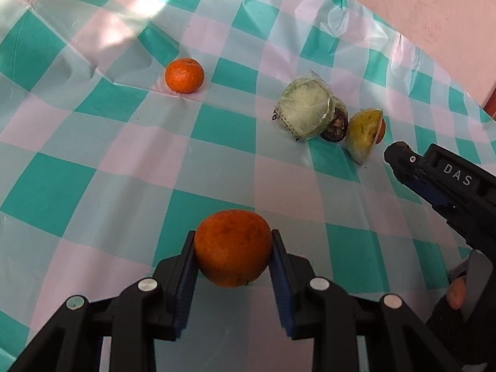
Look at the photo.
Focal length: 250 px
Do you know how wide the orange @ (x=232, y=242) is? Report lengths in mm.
33

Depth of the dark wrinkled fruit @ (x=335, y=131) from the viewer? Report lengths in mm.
247

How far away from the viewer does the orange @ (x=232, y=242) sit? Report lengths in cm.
9.7

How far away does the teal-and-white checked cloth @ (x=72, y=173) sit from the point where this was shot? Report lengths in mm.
142

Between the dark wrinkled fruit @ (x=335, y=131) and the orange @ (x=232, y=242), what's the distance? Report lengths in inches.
7.9

